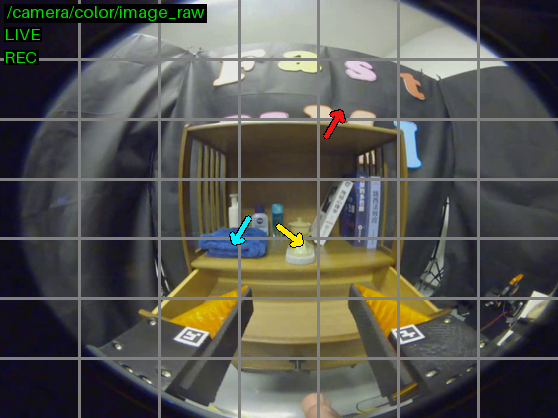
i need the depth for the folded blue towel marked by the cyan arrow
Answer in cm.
47.9 centimeters.

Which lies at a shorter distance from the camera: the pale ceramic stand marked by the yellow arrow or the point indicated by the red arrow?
The pale ceramic stand marked by the yellow arrow.

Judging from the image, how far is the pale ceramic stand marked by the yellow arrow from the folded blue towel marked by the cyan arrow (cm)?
16.9 centimeters.

